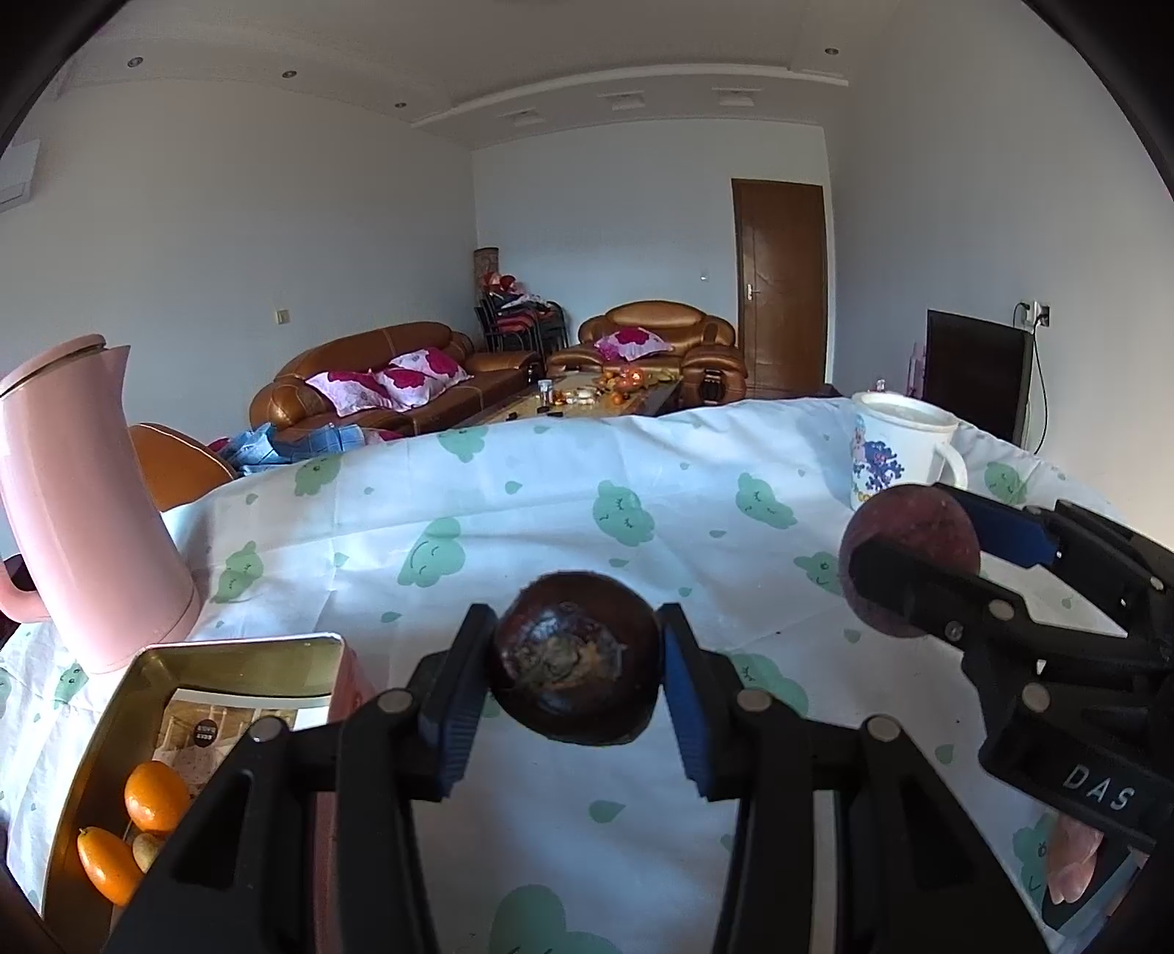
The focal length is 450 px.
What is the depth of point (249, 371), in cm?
205.4
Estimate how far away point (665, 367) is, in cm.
302.5
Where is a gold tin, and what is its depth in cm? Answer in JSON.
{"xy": [243, 652], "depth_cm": 17.1}
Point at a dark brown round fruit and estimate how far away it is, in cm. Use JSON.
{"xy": [577, 652], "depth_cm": 9.5}
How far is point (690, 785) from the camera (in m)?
0.15
